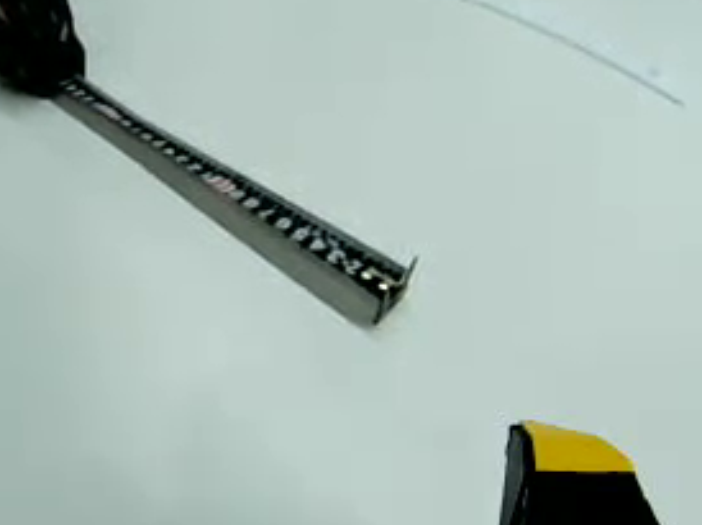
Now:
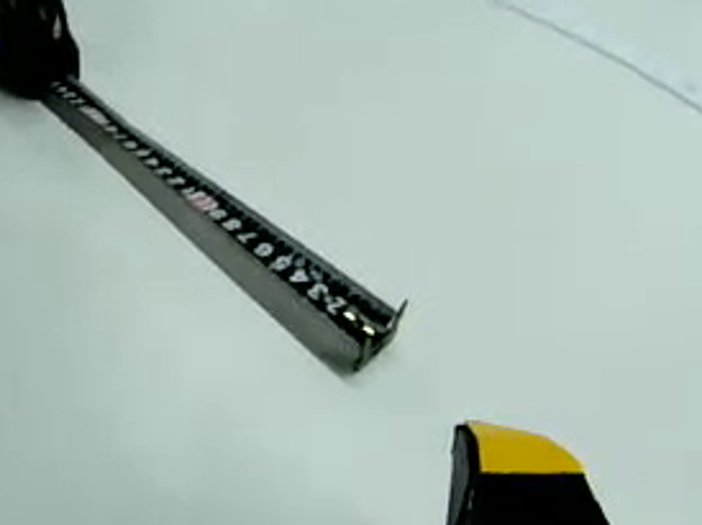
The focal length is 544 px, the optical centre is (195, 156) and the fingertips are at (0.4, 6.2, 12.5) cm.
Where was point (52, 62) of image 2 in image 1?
[59, 63]
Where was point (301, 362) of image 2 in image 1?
[324, 321]
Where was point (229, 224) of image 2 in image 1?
[248, 203]
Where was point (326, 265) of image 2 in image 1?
[341, 233]
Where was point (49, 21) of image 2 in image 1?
[59, 24]
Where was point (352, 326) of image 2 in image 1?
[369, 284]
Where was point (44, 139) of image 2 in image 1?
[57, 135]
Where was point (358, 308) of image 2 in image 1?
[374, 268]
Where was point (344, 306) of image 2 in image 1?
[361, 267]
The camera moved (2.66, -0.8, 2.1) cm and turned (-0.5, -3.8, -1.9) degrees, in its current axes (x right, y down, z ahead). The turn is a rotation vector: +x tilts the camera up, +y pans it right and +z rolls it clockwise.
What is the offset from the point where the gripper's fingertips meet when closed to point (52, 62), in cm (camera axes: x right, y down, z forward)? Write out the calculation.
Match in image 1: (59, 63)
Lens distortion: small
With the camera's turn undone = (59, 63) rotated by (0.5, 3.8, 1.9) degrees = (100, 56)
Parallax in x = 100 - 52 = 48 px
Pixels from centre = 100 - 195 = -95 px
Depth = (focal length * move right - pixels from centre * move ahead) / parallax = (544 * 2.66 - (-95) * 2.1) / 48 = (1447.04 - (-199.5)) / 48 = 1646.54 / 48 = 34.3 cm
Right of the camera ~ -9.4 cm
Down from the camera ~ -6.1 cm
From the fingertips = (right, down, depth) - fingertips = (-9.4, -6.1, 34.3) - (0.4, 6.2, 12.5) = (-9.8, -12.3, 21.8) cm
Is that point where the fingertips would close? no
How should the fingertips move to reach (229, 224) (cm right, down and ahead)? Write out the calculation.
Match in image 1: (248, 203)
Lens distortion: small
With the camera's turn undone = (248, 203) rotated by (0.5, 3.8, 1.9) degrees = (283, 201)
Parallax in x = 283 - 229 = 54 px
Pixels from centre = 283 - 195 = 88 px
Depth = (focal length * move right - pixels from centre * move ahead) / parallax = (544 * 2.66 - 88 * 2.1) / 54 = (1447.04 - 184.8) / 54 = 1262.24 / 54 = 23.4 cm
Right of the camera = (x - centre x) * depth / focal length = (229 - 195) * 23.4 / 544 = 1.5 cm
Down from the camera = (y - centre y) * depth / focal length = (224 - 156) * 23.4 / 544 = 2.9 cm
From the fingertips = (right, down, depth) - fingertips = (1.5, 2.9, 23.4) - (0.4, 6.2, 12.5) = (1.1, -3.3, 10.9) cm
Is that point where the fingertips would close? no
